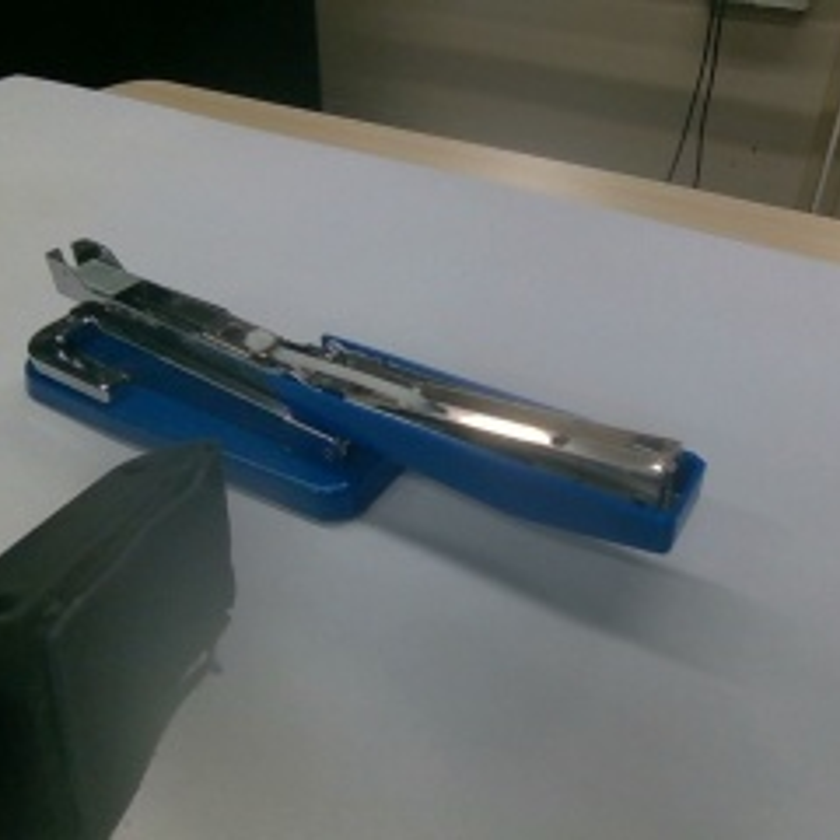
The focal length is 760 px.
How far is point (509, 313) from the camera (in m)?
0.290
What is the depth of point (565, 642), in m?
0.176
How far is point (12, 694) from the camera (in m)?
0.058
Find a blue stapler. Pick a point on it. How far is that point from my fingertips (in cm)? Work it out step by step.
Where the fingertips would meet: at (563, 463), depth ≈ 11.2 cm
Blue stapler: at (330, 414), depth ≈ 19.9 cm
Forward = object depth − fingertip depth = 19.9 − 11.2 = 8.7 cm
Right of the fingertips ≈ -5.4 cm
Down from the fingertips ≈ -0.8 cm
Straight-line distance = √(forward² + right² + down²) = √(8.7² + (-5.4)² + (-0.8)²) = 10.3 cm
